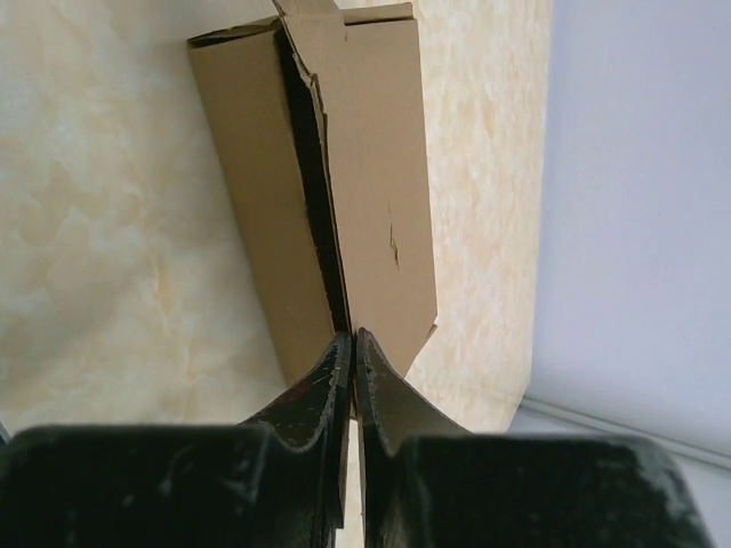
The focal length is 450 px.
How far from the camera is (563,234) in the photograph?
2.409ft

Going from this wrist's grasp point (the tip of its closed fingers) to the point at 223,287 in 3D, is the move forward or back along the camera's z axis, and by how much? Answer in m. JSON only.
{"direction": "forward", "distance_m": 0.057}

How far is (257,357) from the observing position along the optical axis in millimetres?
232

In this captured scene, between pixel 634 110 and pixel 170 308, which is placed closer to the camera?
pixel 170 308

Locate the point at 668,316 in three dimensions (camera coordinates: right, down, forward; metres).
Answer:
(0.478, 0.062, 0.698)

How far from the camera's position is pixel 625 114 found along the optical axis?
61.3 cm

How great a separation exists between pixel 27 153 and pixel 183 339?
0.090 m

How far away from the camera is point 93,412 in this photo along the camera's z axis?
0.164 m

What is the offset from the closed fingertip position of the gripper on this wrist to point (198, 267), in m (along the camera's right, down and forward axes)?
(-0.068, -0.024, 0.043)

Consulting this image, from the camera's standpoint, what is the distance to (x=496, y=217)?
53.2cm

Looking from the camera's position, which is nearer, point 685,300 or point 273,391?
point 273,391

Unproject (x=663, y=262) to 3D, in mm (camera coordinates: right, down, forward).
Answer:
(449, -24, 668)

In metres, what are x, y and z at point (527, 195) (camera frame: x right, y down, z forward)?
(0.229, -0.116, 0.632)

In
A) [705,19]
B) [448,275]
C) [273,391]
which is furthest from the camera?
[705,19]

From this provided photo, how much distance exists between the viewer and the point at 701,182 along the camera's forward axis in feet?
1.962

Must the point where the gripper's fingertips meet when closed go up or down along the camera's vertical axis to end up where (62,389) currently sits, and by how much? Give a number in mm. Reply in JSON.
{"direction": "down", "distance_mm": 19}

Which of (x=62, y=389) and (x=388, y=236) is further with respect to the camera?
(x=388, y=236)

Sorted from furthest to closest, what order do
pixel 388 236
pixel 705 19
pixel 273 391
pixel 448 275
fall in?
pixel 705 19, pixel 448 275, pixel 273 391, pixel 388 236

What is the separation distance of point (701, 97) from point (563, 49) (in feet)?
0.604

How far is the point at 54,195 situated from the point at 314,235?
0.291 ft

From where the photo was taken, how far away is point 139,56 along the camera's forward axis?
0.516 feet

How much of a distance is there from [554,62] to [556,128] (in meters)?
0.092

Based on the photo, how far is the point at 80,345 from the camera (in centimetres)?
15.6

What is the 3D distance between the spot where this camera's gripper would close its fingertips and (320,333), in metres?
0.065

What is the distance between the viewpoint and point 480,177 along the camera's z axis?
1.526 feet

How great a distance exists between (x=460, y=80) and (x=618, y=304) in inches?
20.82

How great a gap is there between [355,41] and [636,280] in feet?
2.289
